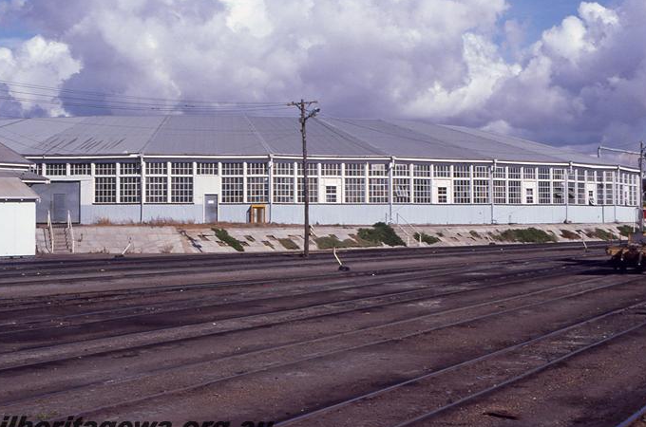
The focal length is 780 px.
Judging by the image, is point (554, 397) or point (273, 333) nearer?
point (554, 397)

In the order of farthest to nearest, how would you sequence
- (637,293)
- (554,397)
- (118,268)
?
(118,268) → (637,293) → (554,397)

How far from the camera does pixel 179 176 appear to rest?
64.8 meters

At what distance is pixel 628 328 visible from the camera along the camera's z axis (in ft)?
58.1

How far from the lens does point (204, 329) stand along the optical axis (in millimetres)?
17853

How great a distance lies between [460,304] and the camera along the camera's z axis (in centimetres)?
2256

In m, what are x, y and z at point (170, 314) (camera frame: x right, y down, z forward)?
(-3.97, 2.64, 20.40)

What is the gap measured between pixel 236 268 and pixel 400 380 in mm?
25338

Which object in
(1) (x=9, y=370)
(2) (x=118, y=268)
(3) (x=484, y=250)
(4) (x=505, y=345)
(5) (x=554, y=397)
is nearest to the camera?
(5) (x=554, y=397)

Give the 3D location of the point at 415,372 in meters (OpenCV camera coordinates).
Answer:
(1.54, 2.65, 12.96)

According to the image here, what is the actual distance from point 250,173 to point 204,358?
52.1 m

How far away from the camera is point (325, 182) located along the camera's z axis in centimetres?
6810

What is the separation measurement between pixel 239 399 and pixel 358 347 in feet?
15.6

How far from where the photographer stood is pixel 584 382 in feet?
39.6

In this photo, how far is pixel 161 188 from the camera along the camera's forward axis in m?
64.6

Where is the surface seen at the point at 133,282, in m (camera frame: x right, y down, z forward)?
(-7.14, 2.59, 29.48)

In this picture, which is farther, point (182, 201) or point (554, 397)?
point (182, 201)

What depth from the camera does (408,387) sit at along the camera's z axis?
38.5 ft

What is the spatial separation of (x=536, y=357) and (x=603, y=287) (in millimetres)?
14634

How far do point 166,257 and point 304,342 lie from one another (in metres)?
32.1

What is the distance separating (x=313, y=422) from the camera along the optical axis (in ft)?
31.9

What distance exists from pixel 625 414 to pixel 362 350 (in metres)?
5.83

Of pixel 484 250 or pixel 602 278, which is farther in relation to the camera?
pixel 484 250
